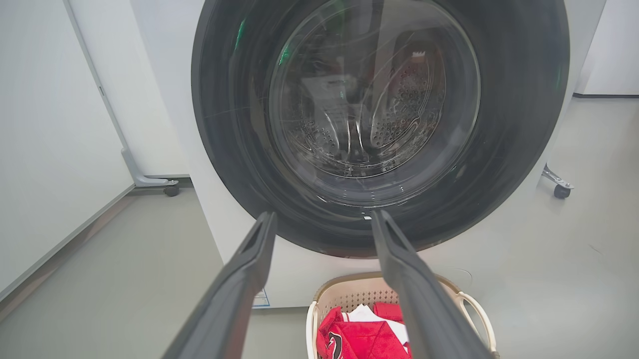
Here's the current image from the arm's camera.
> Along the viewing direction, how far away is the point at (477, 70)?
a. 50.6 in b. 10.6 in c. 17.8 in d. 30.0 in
b.
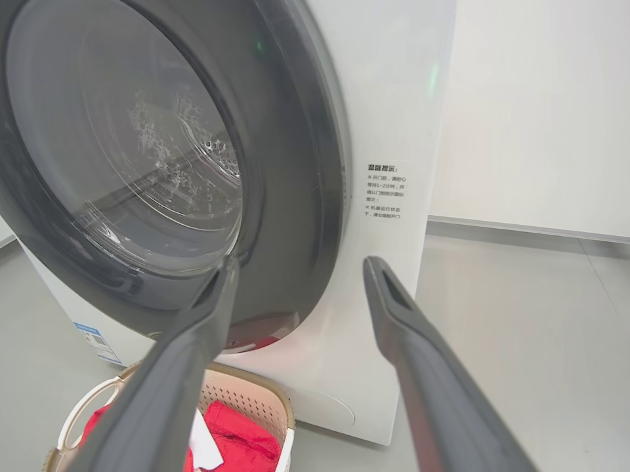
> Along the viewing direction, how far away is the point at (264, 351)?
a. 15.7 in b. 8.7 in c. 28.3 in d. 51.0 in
a.
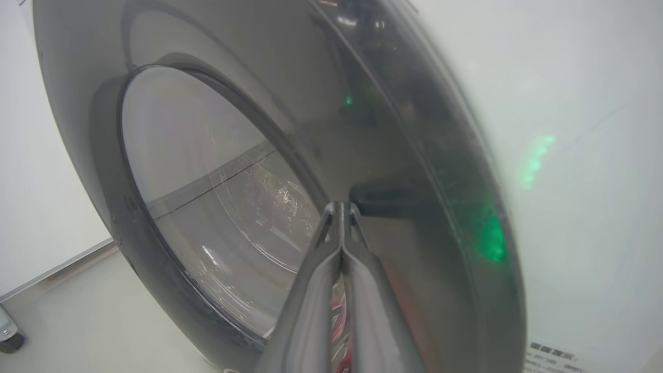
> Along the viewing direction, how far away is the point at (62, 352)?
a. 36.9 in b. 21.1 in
b.
